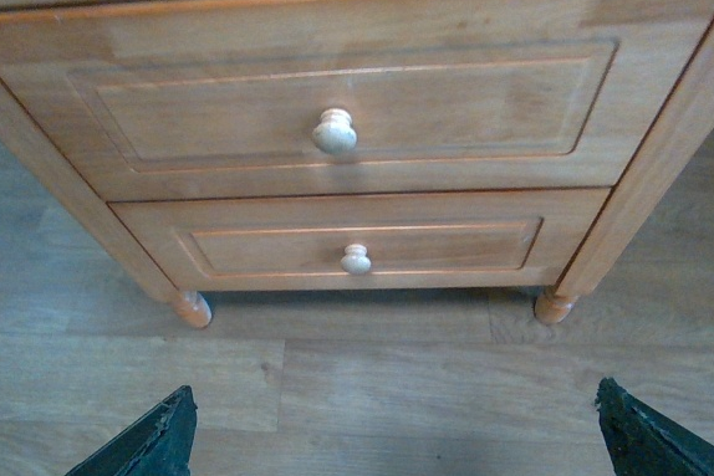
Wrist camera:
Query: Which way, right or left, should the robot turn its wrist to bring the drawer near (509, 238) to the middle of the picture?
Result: right
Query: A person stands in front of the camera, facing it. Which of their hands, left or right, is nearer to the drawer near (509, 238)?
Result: left
